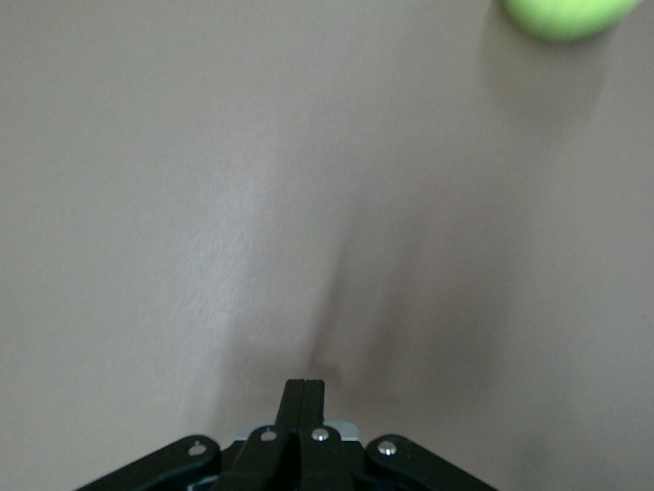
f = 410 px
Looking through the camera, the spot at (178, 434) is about 18.4 cm away.
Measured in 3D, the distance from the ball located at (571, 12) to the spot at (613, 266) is 12.0 cm.
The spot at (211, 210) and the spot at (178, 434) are 10.5 cm apart.
